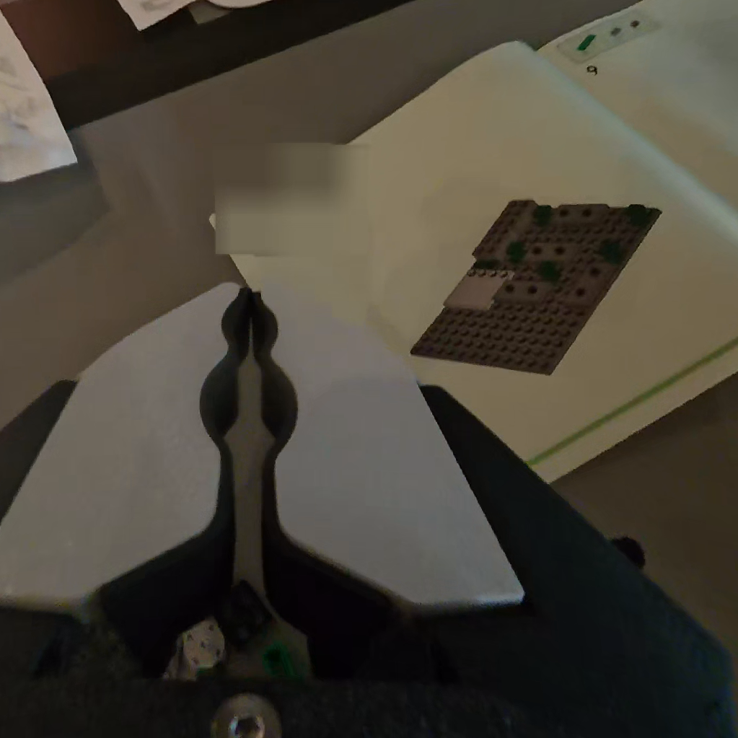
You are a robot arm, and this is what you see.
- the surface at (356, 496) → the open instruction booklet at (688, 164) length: 27cm
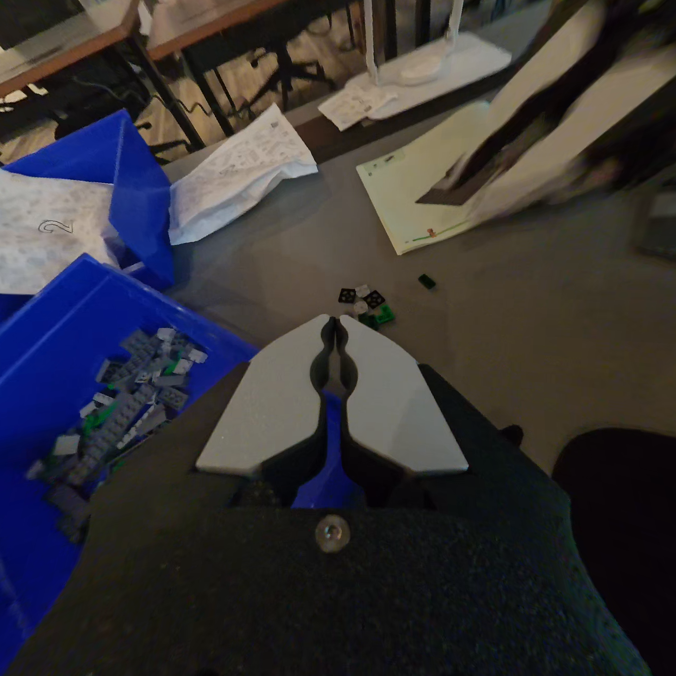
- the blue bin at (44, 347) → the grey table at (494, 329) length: 39cm
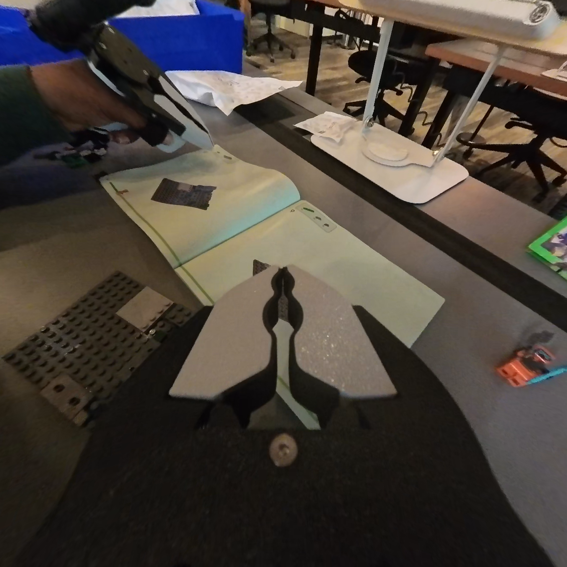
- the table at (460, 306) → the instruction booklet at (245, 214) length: 24cm
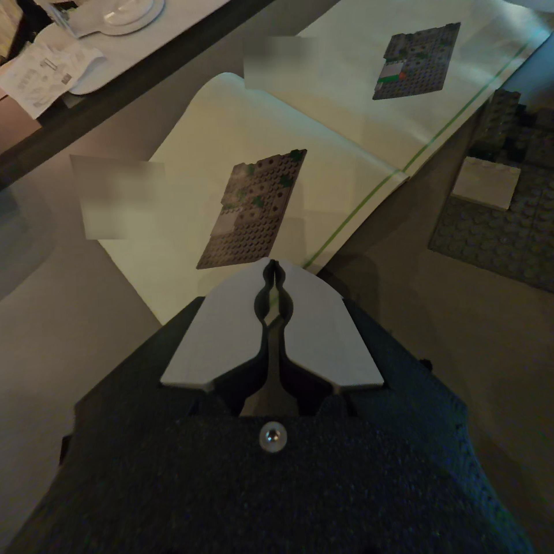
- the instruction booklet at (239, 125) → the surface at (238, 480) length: 21cm
